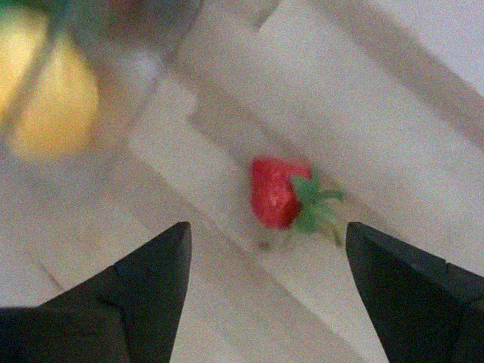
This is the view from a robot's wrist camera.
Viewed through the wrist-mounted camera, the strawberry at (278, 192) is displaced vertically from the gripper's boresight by 1 millimetre up.
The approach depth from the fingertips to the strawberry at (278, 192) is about 37 millimetres.
